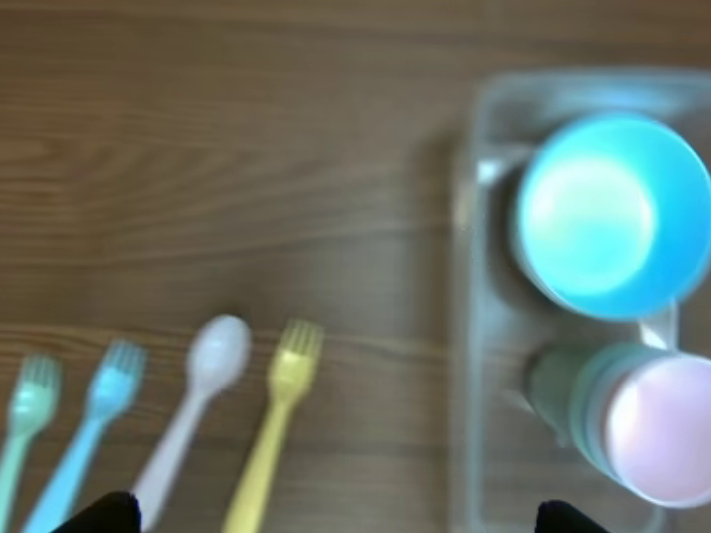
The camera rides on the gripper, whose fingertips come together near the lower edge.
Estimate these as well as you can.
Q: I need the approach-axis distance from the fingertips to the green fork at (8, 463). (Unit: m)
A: 0.243 m
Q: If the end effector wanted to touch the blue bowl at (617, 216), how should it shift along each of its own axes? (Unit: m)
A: right by 0.186 m, down by 0.051 m, forward by 0.322 m
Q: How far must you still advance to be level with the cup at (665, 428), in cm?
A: 16.9 cm
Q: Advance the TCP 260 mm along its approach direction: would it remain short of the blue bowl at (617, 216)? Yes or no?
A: yes
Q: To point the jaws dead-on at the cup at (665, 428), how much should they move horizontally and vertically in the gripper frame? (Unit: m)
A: right by 0.159 m, down by 0.110 m
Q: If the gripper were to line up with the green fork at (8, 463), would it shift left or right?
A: left
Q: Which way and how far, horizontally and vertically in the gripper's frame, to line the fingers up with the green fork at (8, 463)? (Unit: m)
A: left by 0.224 m, down by 0.197 m
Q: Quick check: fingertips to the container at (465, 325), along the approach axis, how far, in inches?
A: 11.8 in
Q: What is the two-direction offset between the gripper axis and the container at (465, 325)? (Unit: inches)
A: right by 3.3 in, down by 4.8 in
